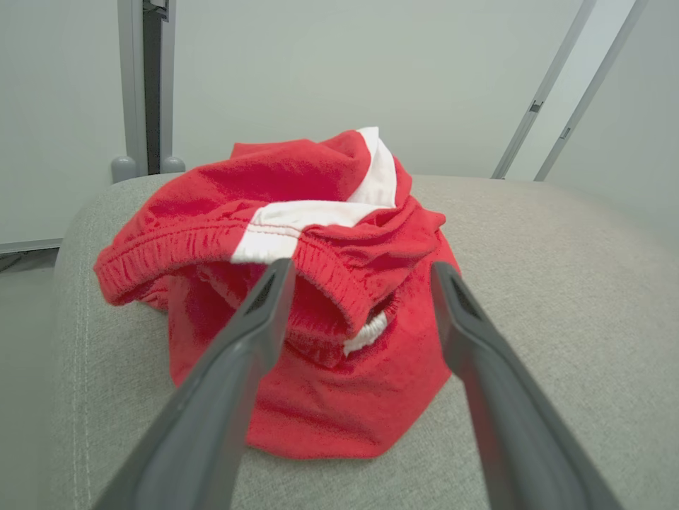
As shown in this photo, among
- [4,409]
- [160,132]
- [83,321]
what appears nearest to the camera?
[83,321]

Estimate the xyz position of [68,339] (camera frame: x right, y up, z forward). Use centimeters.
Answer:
(-18.3, -5.7, 24.1)

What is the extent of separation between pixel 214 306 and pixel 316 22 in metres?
0.636

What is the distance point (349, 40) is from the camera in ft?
2.230

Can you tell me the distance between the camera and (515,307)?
1.040ft

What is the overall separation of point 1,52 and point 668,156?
4.370 feet

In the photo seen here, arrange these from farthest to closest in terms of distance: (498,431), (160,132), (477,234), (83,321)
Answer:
(160,132)
(477,234)
(83,321)
(498,431)

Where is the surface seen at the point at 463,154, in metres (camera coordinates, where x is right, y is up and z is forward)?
(0.396, 0.321, 1.077)

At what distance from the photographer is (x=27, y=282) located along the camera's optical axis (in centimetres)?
66.2

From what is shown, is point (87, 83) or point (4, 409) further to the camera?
point (87, 83)

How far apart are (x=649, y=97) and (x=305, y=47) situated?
0.895 meters

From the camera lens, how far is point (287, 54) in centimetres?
64.6

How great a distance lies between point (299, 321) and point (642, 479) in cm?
26.5

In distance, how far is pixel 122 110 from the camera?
1.905ft

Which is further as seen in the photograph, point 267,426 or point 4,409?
point 4,409

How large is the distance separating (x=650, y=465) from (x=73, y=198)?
2.756 ft

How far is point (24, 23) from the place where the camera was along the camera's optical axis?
18.09 inches

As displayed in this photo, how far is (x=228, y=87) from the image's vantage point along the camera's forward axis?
0.635m

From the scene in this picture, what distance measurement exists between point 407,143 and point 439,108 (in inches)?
4.95

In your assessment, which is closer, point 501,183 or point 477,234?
point 477,234

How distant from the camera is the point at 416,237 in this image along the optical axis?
0.175 m

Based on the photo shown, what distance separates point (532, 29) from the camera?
2.885 feet

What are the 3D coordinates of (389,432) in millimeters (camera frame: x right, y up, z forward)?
(26, -92, 177)
